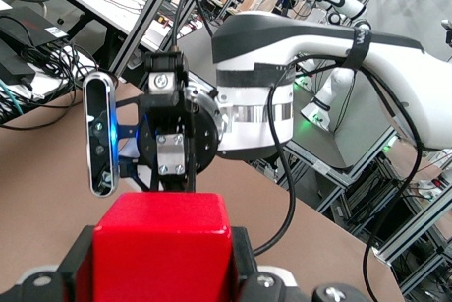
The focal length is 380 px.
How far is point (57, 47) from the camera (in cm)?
123.8
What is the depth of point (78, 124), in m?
1.003
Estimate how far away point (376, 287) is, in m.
1.181
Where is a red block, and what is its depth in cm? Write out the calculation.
Position in the image: (161, 245)
Opposite edges: (93, 263), (230, 263)
Apparent size = 230 - 93 = 137 px
Real size: about 4.9 cm
Depth = focal length * real size / apparent size = 380 * 4.9 / 137 = 13.6 cm
